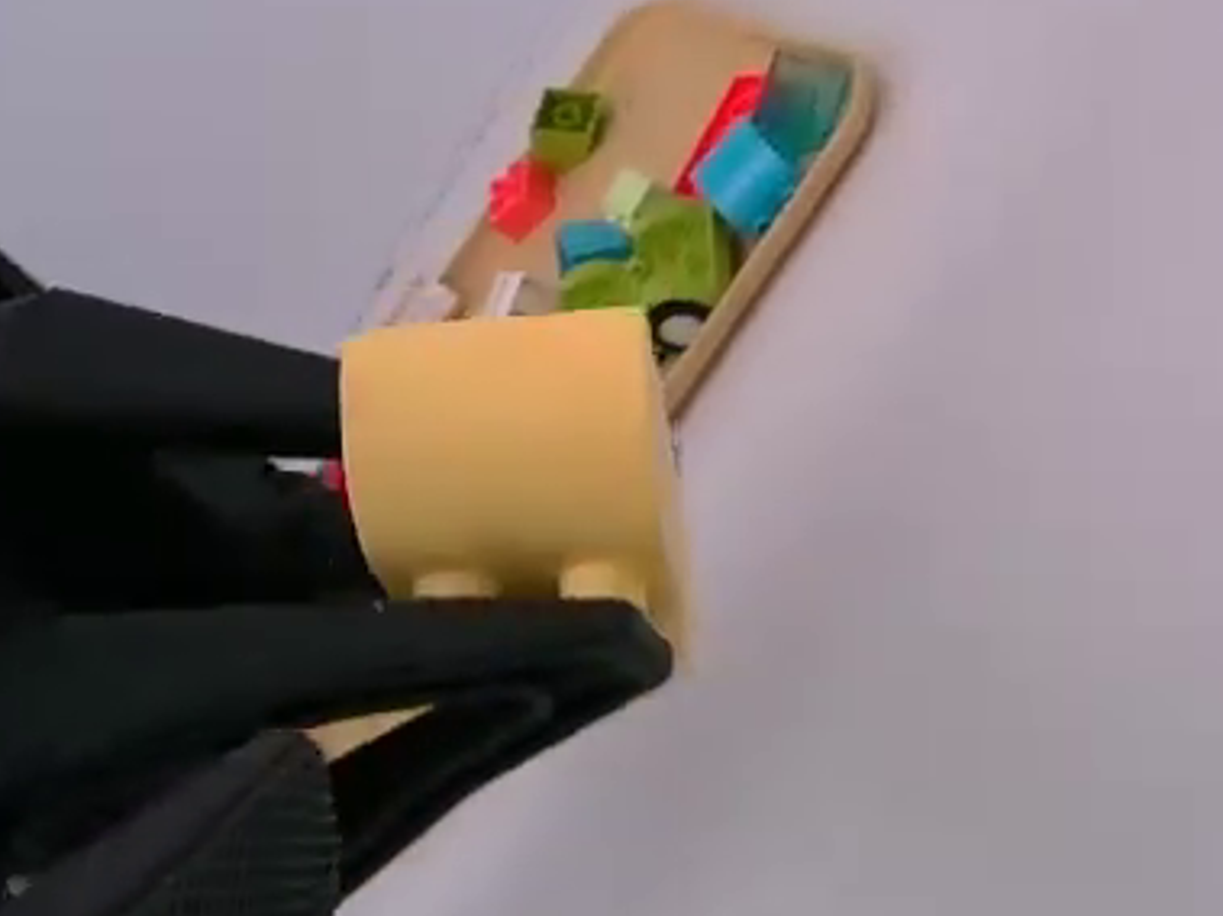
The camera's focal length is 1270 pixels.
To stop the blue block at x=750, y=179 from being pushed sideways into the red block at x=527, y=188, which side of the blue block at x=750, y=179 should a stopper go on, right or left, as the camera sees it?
left
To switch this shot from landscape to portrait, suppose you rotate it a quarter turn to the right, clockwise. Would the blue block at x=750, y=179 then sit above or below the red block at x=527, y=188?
below
